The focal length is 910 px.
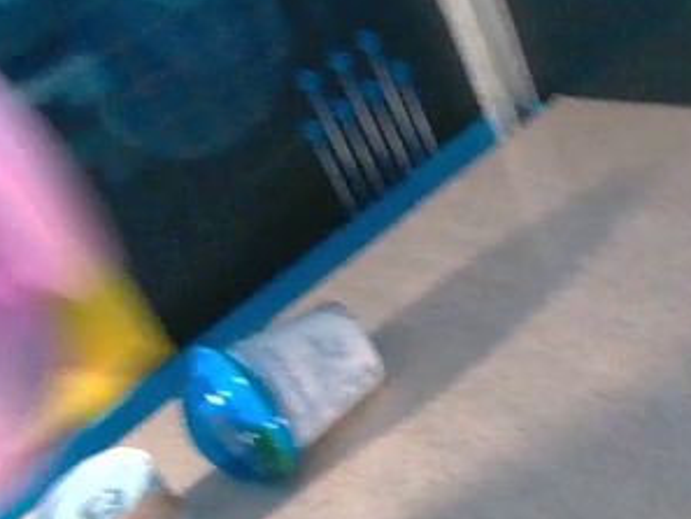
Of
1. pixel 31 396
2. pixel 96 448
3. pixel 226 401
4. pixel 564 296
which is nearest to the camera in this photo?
pixel 31 396

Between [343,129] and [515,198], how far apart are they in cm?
18.3

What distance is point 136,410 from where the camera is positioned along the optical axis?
0.763m

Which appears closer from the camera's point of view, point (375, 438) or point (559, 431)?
point (559, 431)

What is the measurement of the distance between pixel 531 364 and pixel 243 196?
1.110 feet

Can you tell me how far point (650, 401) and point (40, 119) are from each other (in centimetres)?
48.6

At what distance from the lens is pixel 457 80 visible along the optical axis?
918 mm

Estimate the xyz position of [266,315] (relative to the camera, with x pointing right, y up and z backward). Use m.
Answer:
(-0.066, -0.048, -0.807)

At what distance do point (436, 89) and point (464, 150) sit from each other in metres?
0.066

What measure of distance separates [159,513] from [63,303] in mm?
451

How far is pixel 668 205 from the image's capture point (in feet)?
2.165

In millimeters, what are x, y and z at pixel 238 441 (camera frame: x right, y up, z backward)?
(-65, -113, -584)

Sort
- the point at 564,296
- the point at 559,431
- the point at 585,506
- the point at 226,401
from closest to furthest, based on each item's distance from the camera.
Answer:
the point at 585,506 → the point at 559,431 → the point at 226,401 → the point at 564,296

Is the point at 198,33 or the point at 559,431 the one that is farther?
the point at 198,33

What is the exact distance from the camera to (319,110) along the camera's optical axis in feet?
2.761

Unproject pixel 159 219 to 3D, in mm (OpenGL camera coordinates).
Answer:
(-149, 32, -781)

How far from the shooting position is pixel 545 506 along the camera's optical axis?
47.6 cm

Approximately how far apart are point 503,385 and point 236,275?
0.326 m

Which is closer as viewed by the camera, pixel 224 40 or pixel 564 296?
pixel 564 296

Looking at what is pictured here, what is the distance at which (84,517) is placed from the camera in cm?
54.3

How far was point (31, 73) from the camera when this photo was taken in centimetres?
70.9

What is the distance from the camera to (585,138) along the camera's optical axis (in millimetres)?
807

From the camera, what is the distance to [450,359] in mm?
620
